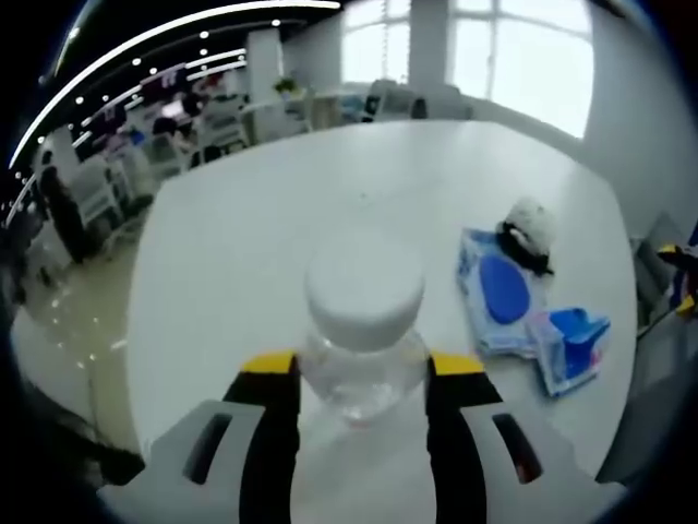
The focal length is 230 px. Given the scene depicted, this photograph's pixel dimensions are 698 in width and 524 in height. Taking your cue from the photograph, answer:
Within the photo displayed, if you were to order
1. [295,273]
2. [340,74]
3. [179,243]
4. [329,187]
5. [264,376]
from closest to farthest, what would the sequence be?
[264,376], [295,273], [179,243], [329,187], [340,74]

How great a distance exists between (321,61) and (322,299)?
536.5 cm

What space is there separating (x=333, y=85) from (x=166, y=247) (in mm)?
4728

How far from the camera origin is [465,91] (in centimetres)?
200.6

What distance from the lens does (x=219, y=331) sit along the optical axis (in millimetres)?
221

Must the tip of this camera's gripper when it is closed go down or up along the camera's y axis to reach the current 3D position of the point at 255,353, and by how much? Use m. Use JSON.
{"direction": "down", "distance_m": 0.048}

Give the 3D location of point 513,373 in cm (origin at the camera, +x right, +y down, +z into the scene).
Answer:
(16.2, 12.3, 18.1)

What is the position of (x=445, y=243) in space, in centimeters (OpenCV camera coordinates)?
(12.8, -1.9, 32.8)

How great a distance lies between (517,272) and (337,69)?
187.99 inches

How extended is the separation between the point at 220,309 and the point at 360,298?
0.254 meters

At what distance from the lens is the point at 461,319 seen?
0.236 meters

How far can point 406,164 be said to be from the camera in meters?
0.556

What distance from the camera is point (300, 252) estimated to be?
1.035ft

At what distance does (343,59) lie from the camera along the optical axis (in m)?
3.150

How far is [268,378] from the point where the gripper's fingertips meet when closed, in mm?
57

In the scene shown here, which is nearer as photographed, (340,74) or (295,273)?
(295,273)

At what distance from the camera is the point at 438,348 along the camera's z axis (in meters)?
0.213

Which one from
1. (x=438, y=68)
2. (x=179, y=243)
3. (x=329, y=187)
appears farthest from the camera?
(x=438, y=68)

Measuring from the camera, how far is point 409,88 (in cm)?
192.0

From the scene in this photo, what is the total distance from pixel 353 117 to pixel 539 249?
2.595m

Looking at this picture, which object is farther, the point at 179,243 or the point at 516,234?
the point at 179,243

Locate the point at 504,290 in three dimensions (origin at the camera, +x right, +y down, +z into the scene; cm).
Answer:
(18.2, 4.2, 24.8)

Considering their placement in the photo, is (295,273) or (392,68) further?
(392,68)

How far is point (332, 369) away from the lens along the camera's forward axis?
0.250ft

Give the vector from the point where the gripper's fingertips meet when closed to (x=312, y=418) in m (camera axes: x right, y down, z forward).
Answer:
(-0.038, 0.090, 0.039)

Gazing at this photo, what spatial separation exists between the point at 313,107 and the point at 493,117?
2.100 m

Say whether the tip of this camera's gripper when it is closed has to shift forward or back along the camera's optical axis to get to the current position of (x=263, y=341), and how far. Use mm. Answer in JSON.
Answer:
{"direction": "forward", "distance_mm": 93}
